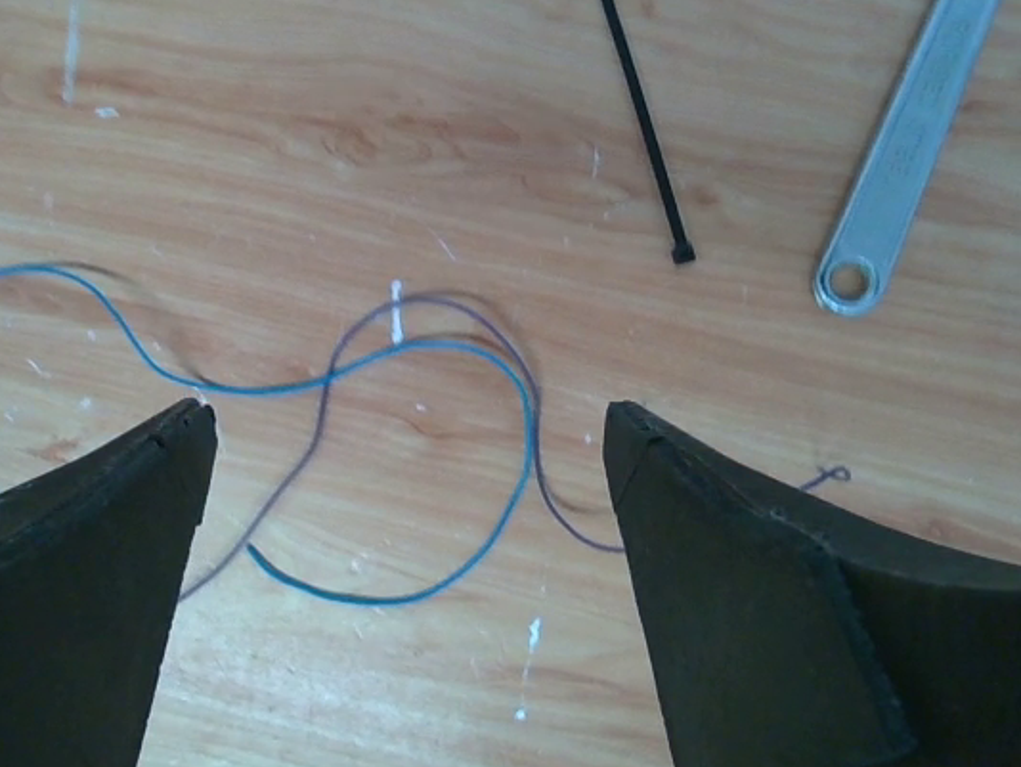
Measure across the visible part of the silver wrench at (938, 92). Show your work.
Physical span ~ 2.5 cm
Endpoints: (900, 77), (961, 102)
Span in pixels = sqrt((961 - 900)**2 + (102 - 77)**2) = 66 px
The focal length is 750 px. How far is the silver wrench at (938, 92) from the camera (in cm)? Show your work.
Depth = focal length * physical span / span in pixels = 750 * 2.5 / 66 = 28.4 cm
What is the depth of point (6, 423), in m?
0.32
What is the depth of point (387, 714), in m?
0.30
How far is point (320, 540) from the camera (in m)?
0.31
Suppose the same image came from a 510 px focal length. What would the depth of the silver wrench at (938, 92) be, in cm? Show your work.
Depth = focal length * physical span / span in pixels = 510 * 2.5 / 66 = 19.3 cm
